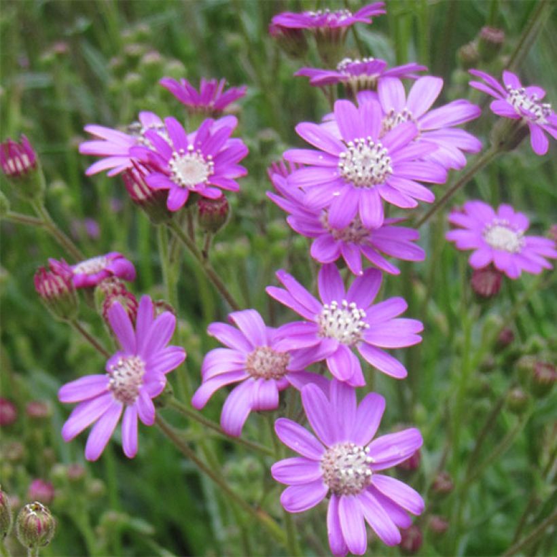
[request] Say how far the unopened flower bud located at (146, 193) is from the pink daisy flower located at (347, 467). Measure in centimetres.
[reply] 5.9 centimetres.
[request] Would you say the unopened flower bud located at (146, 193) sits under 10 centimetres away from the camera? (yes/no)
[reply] No.
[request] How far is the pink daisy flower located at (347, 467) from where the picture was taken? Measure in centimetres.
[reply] 20.9 centimetres.
